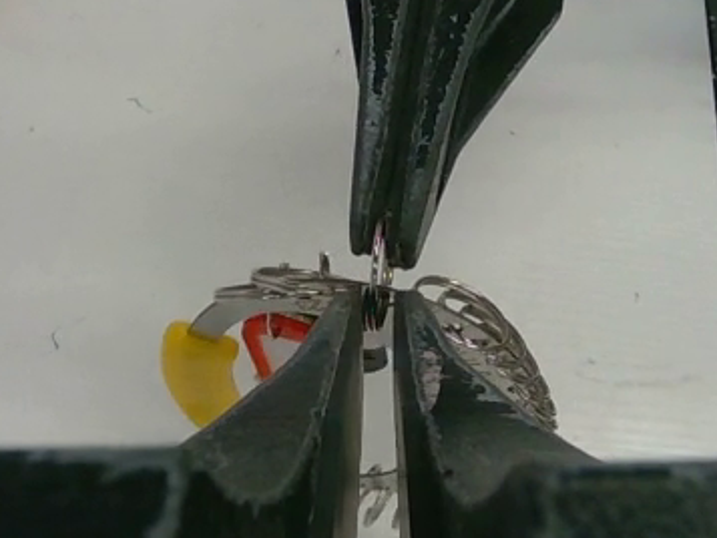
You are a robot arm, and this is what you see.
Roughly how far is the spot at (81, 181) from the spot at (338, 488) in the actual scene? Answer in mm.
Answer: 343 millimeters.
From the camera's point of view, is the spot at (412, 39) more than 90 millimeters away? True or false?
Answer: True.
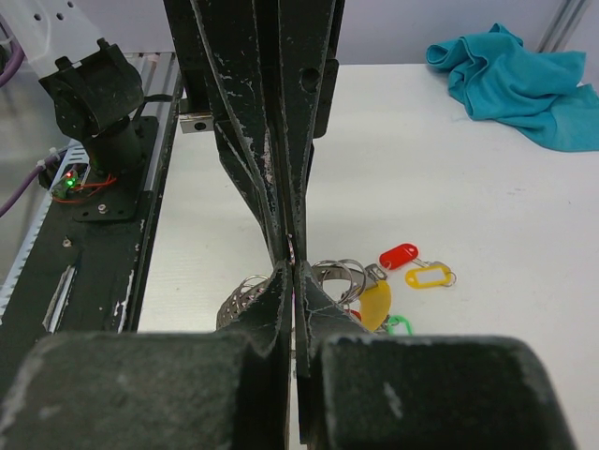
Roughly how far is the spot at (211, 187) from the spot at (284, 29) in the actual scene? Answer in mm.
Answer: 355 millimeters.
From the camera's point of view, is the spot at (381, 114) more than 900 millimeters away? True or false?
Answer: False.
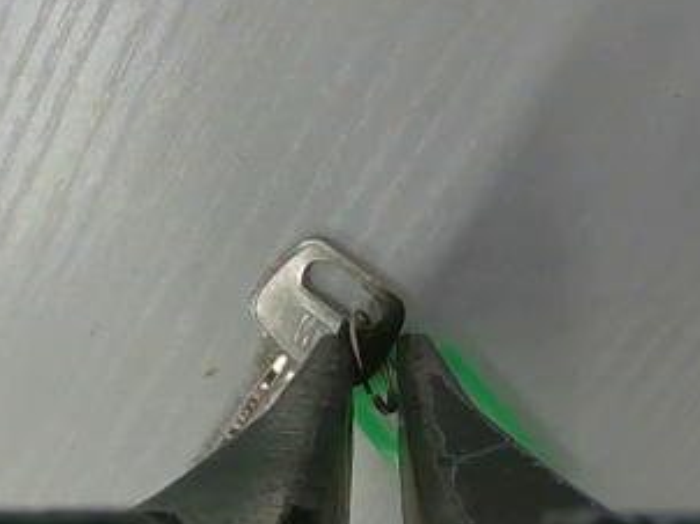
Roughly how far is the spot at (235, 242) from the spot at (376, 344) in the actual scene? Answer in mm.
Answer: 29 millimeters.
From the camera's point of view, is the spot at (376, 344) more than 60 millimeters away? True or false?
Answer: True.
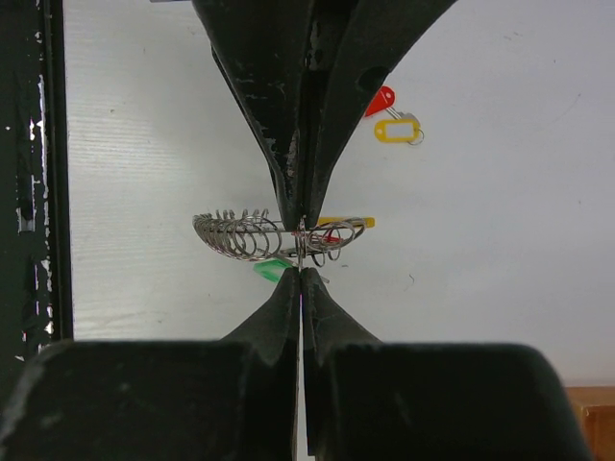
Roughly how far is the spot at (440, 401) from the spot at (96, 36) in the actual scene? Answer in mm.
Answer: 369 millimeters.
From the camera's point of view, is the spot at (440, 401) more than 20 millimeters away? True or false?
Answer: True.
